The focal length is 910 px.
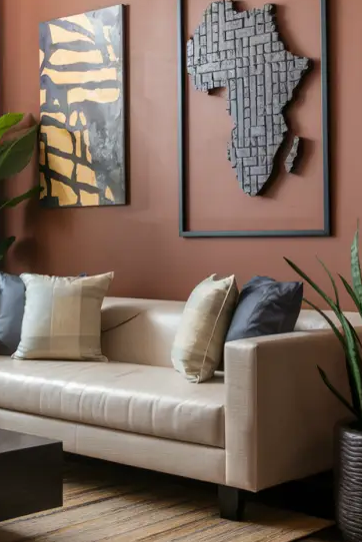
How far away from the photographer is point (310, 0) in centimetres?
375

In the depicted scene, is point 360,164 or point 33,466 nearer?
point 33,466

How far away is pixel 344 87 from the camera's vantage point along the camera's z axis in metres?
3.68

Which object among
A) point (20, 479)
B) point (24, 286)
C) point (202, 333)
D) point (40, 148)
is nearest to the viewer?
point (20, 479)

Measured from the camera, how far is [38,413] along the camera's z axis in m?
3.51

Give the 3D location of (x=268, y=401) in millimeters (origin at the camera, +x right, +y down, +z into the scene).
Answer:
(274, 412, 2888)

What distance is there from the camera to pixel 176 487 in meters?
3.42

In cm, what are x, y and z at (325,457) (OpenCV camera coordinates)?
(49, 64, 314)

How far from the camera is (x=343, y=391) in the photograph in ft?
10.6

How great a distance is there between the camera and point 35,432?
138 inches

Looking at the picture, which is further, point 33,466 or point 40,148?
point 40,148

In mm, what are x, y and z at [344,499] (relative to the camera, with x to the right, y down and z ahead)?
(491, 689, 2783)

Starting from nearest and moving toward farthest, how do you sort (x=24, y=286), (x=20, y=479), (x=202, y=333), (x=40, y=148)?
(x=20, y=479)
(x=202, y=333)
(x=24, y=286)
(x=40, y=148)

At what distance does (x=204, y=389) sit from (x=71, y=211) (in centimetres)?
187

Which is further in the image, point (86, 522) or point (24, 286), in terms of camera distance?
point (24, 286)

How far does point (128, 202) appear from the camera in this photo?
4481 mm

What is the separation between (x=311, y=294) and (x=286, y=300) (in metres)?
0.58

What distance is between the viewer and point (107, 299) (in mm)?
4227

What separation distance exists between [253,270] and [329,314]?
2.07 feet

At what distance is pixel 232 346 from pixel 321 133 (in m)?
1.25

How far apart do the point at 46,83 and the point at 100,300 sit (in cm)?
147

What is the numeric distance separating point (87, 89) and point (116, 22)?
0.37 metres

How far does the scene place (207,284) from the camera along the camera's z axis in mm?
3491
